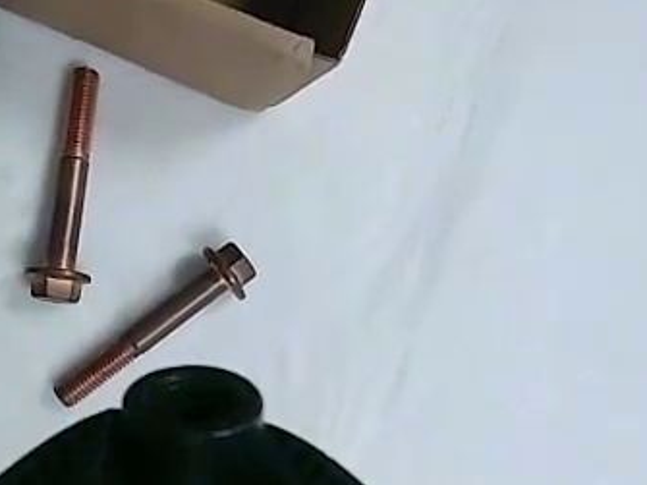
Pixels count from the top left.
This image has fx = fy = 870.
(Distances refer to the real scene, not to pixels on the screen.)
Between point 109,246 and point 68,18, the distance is 7.0 centimeters.
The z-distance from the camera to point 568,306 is 31.5 centimeters.
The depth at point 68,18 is 25.9 centimeters.
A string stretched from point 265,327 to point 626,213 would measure 13.5 centimeters.
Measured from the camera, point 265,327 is 28.7 centimeters away.
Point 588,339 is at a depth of 31.6 centimeters.
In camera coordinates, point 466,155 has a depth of 31.0 centimeters.
